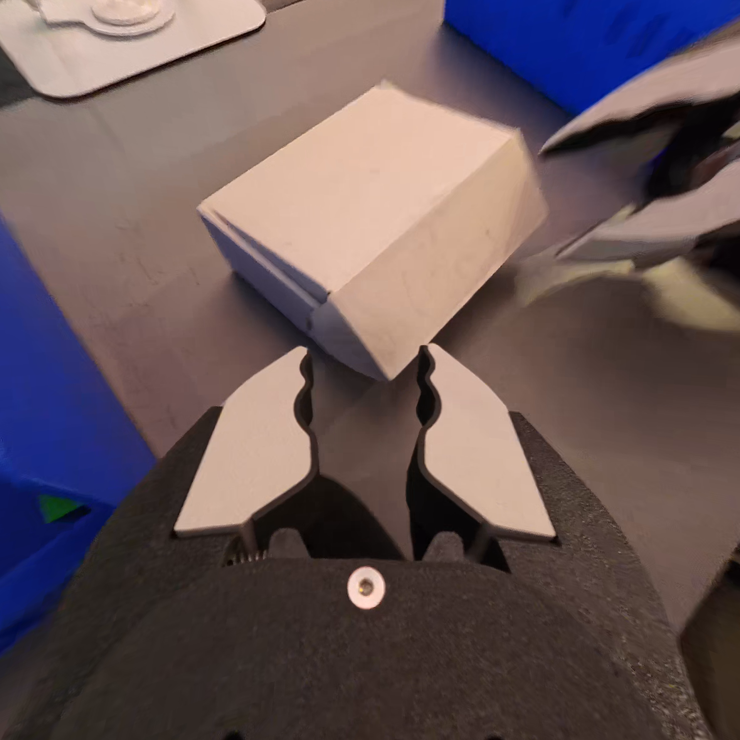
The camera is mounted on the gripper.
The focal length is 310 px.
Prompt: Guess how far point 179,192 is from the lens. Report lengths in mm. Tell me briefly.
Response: Point 179,192 has a depth from the camera of 239 mm.

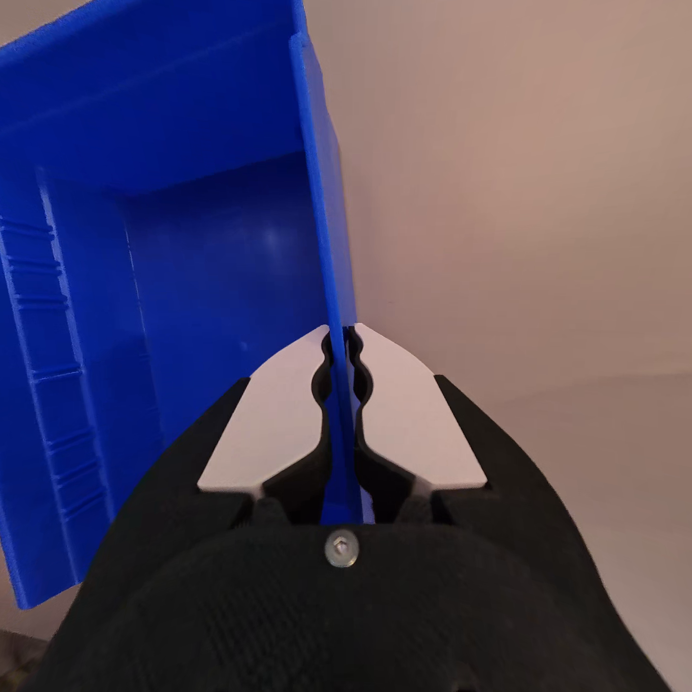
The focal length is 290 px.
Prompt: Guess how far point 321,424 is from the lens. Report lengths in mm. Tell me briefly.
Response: Point 321,424 has a depth from the camera of 79 mm.

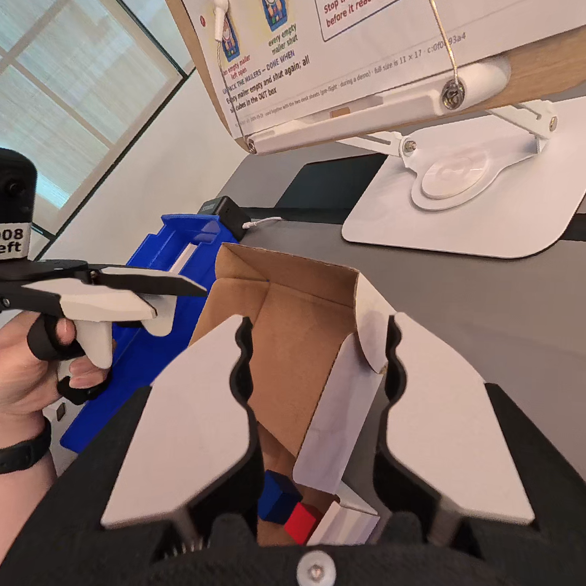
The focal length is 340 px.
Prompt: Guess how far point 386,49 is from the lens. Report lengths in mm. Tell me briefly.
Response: Point 386,49 has a depth from the camera of 190 mm.

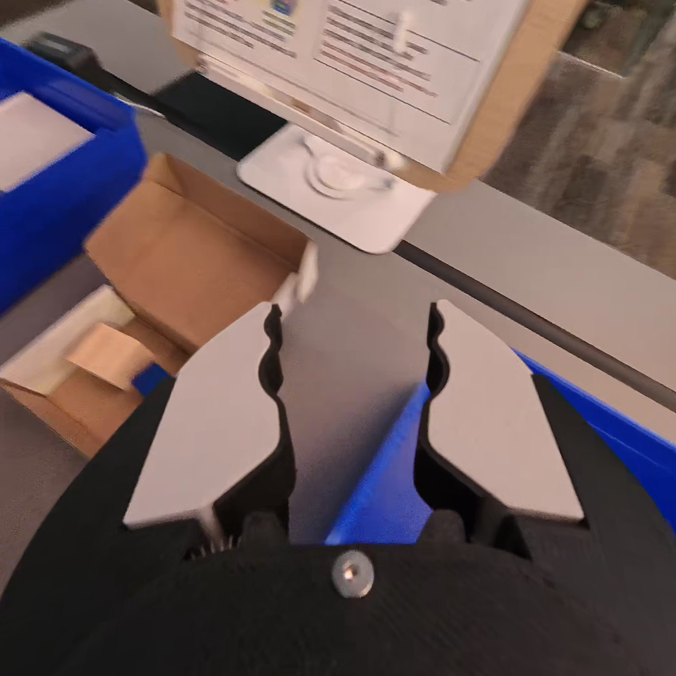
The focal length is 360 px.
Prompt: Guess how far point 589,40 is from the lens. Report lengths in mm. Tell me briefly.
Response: Point 589,40 has a depth from the camera of 2053 mm.

